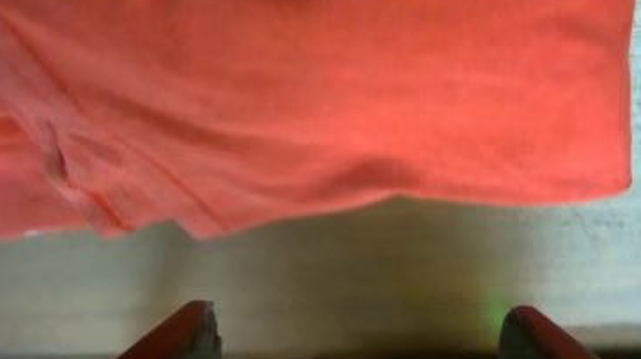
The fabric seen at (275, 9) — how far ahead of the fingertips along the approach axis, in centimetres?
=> ~7.5 centimetres
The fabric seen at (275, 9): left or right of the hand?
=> left
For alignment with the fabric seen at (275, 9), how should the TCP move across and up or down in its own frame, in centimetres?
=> 2.2 centimetres to the left; 3.6 centimetres up
